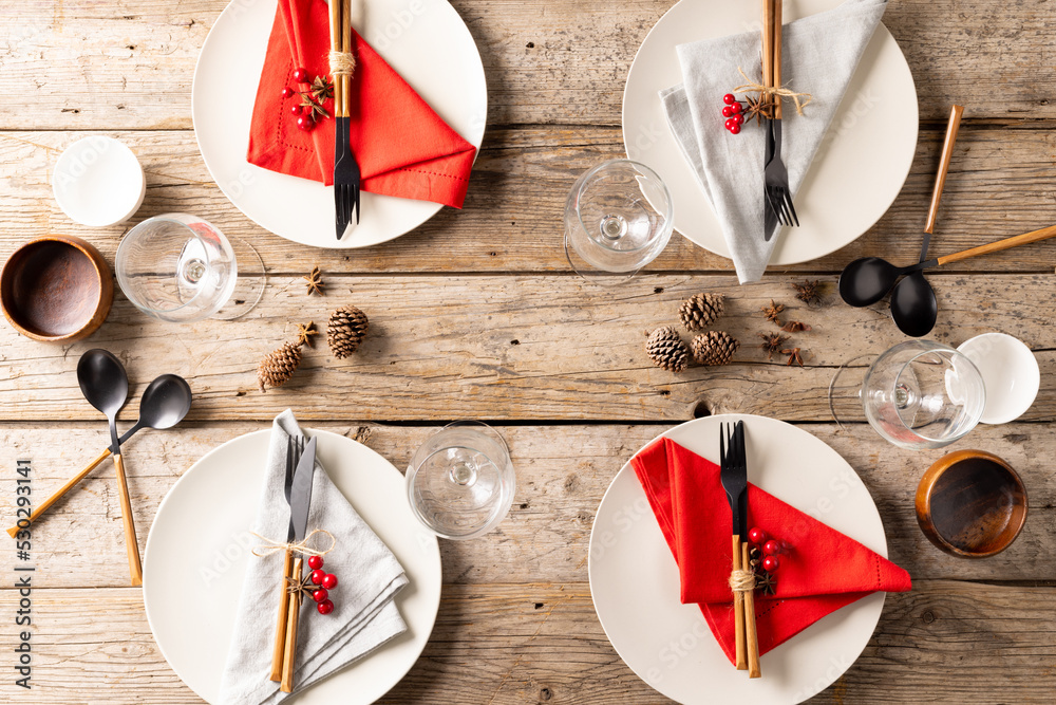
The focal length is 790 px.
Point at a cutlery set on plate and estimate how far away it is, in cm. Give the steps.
Position in the image: (740, 543)
Endpoints: (732, 425), (749, 676)
Size in pixels = sqrt((749 - 732)**2 + (676 - 425)**2) = 252 px
True size ~ 21.4 cm
Distance from the camera = focal length * true size / size in pixels = 790 * 21.4 / 252 = 67.1 cm
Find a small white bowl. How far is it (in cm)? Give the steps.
Position in the image: (98, 182)
Endpoints: (56, 162), (142, 203)
Size in pixels = sqrt((142 - 56)**2 + (203 - 162)**2) = 95 px
True size ~ 8.9 cm
Distance from the camera = focal length * true size / size in pixels = 790 * 8.9 / 95 = 74.0 cm
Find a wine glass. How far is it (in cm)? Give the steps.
Position in the image: (912, 394)
Endpoints: (829, 390), (985, 397)
Size in pixels = sqrt((985 - 829)**2 + (397 - 390)**2) = 156 px
True size ~ 13.5 cm
Distance from the camera = focal length * true size / size in pixels = 790 * 13.5 / 156 = 68.4 cm
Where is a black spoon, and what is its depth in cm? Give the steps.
Position in the image: (885, 273)
Endpoints: (891, 315), (963, 108)
Size in pixels = sqrt((963 - 891)**2 + (315 - 108)**2) = 219 px
True size ~ 20.1 cm
Distance from the camera = focal length * true size / size in pixels = 790 * 20.1 / 219 = 72.5 cm
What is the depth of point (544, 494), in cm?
72.4
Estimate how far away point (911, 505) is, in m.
0.728
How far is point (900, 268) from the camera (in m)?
0.727
